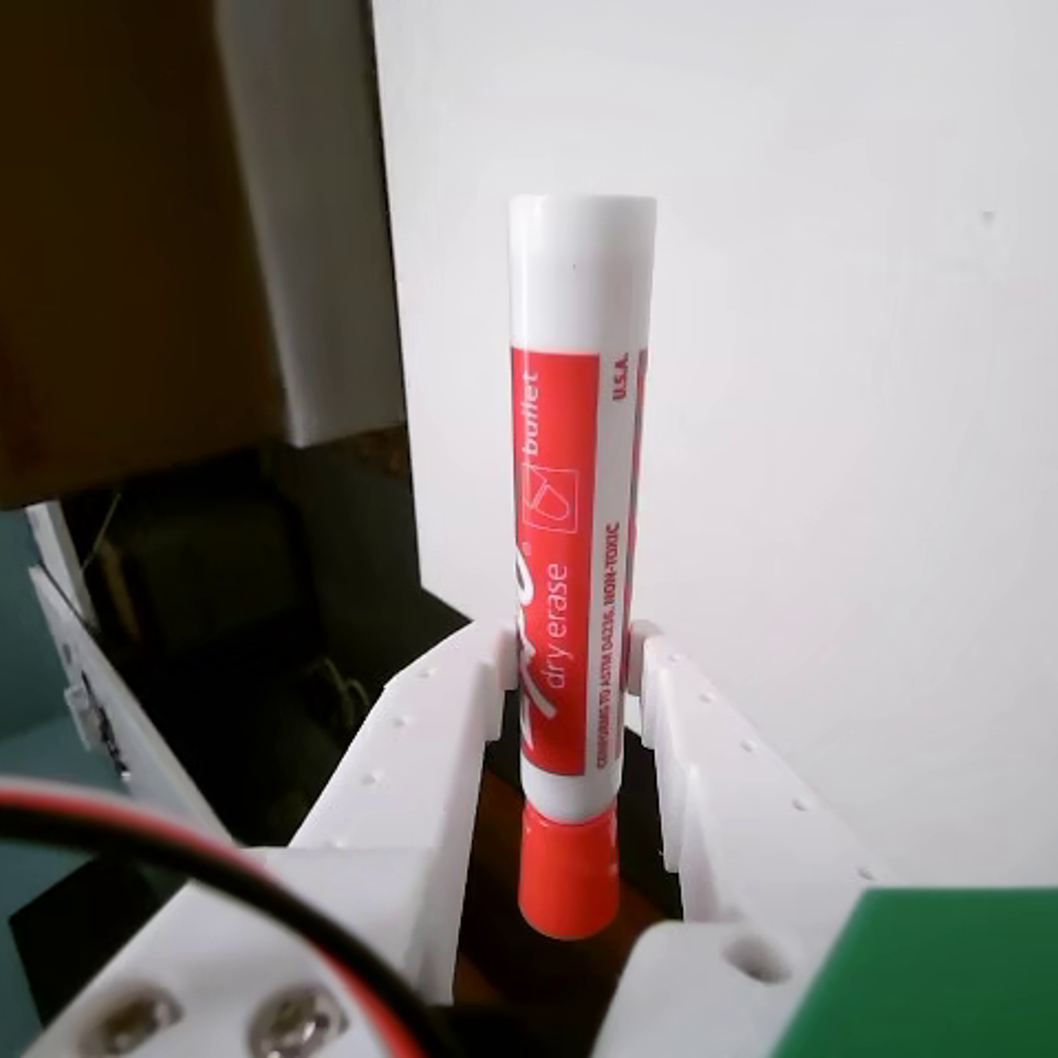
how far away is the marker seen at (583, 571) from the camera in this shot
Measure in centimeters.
Looks like 13.2cm.
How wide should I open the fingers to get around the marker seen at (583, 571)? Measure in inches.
Something like 0.8in.
